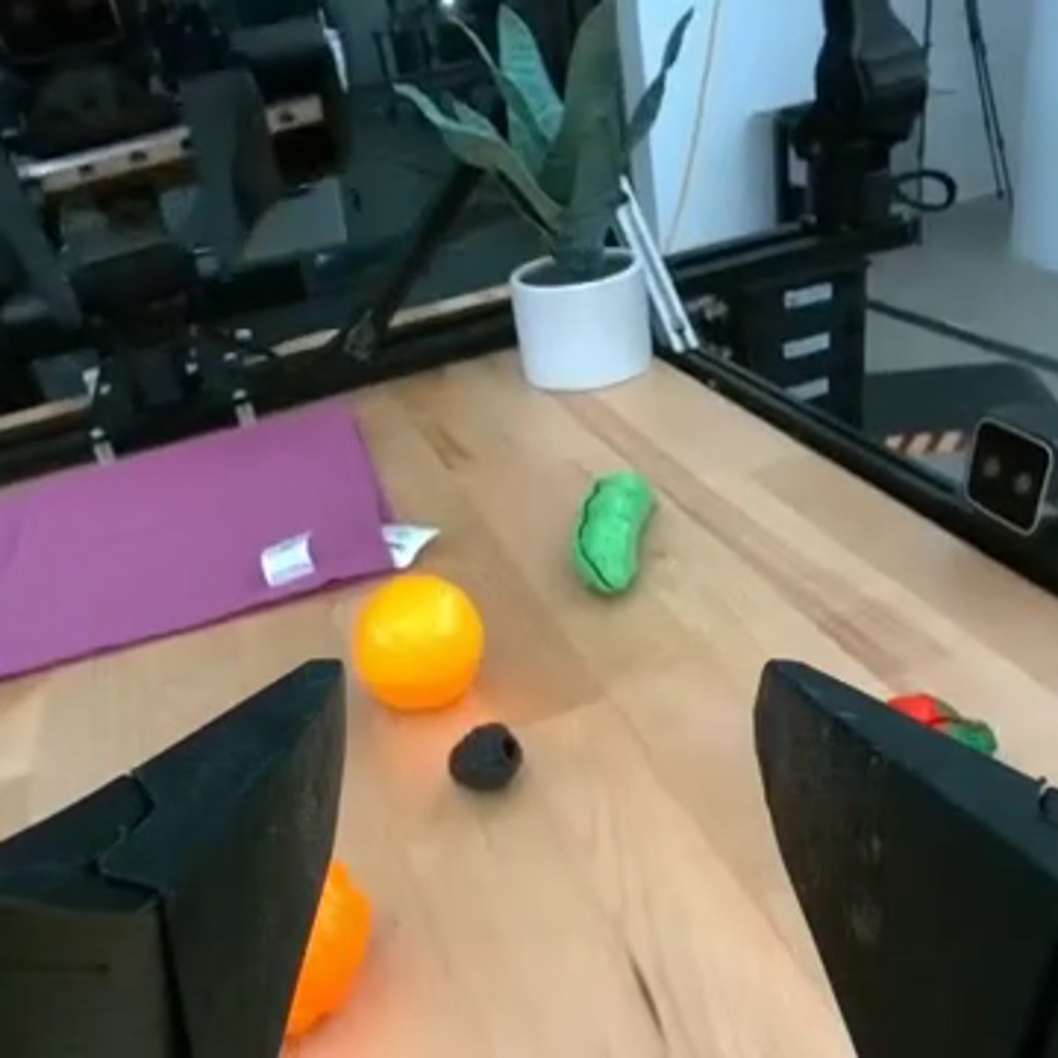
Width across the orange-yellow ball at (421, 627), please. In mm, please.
51
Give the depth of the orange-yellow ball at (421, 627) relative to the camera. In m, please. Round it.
0.38
